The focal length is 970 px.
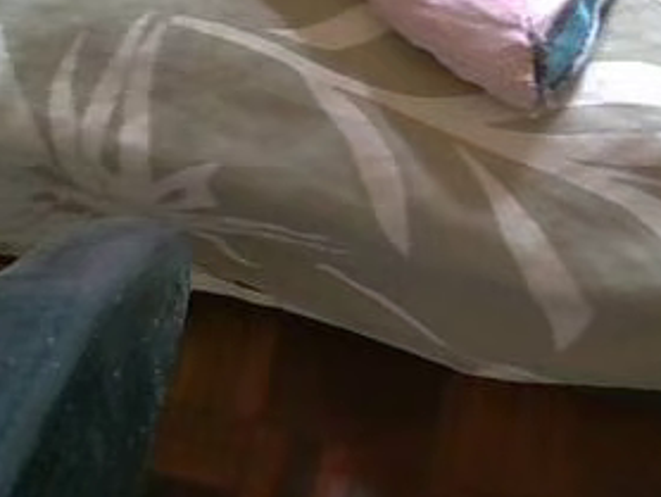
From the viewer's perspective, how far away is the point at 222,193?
0.34m

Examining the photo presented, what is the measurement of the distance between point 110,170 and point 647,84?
187 mm

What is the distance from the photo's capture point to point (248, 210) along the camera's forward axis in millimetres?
343

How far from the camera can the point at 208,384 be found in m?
0.71

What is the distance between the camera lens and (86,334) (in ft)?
0.24

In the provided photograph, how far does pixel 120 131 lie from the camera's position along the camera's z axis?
0.33 metres

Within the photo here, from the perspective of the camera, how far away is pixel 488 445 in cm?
69.4

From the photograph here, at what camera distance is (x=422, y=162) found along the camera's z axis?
310 millimetres

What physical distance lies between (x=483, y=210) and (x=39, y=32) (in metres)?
0.16

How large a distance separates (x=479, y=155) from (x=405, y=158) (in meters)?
0.02

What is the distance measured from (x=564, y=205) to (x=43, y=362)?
260 mm

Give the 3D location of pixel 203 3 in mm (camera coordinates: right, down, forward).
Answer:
(-40, -78, 301)

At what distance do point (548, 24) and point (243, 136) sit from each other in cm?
10.7

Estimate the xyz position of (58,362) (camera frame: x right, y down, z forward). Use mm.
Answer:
(-19, 8, 68)

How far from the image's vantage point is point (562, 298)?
1.091ft

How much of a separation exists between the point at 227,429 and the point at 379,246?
15.80 inches

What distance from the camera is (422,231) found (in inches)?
12.81

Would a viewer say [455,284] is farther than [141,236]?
Yes

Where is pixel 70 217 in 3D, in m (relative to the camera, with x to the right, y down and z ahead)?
(-0.103, -0.013, 0.386)

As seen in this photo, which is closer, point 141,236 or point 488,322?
point 141,236
